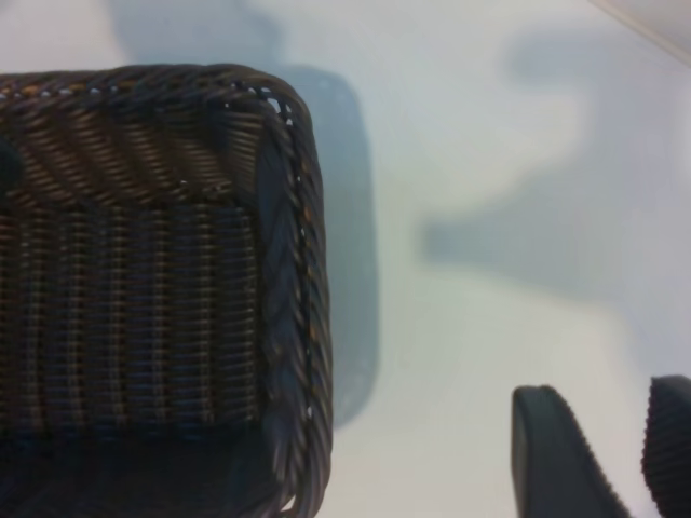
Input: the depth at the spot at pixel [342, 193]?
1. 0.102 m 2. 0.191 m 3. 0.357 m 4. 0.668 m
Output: 3
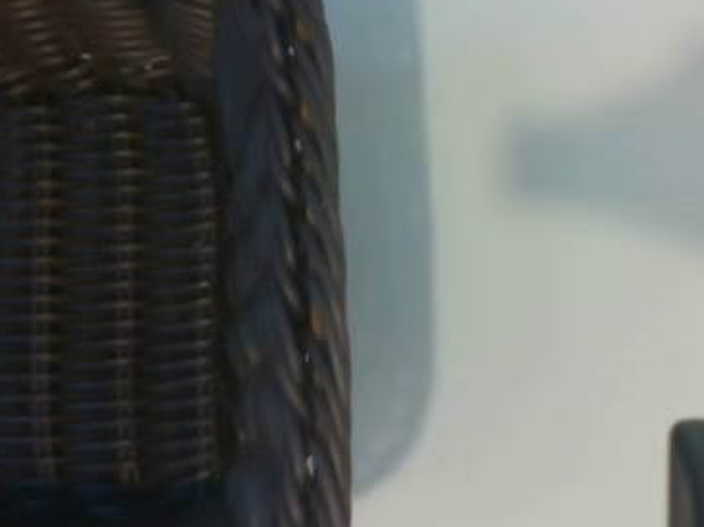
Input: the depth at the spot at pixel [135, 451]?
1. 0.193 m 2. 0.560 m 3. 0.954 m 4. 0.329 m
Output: 4
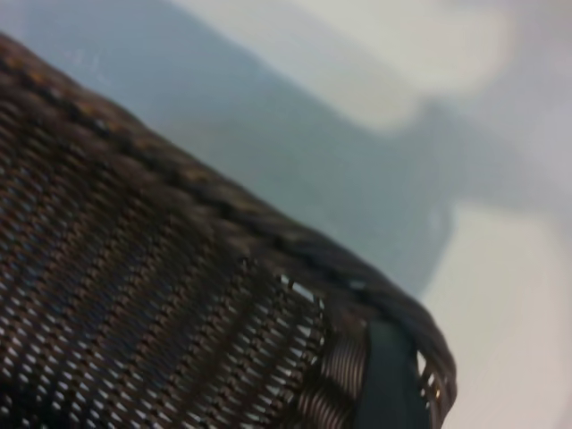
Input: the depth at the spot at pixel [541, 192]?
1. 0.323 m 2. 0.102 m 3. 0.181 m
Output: 1
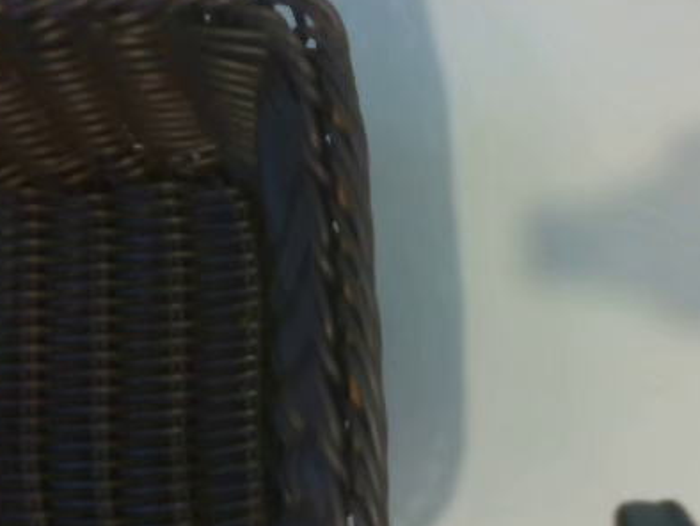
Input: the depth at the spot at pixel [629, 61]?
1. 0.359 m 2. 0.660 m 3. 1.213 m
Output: 1
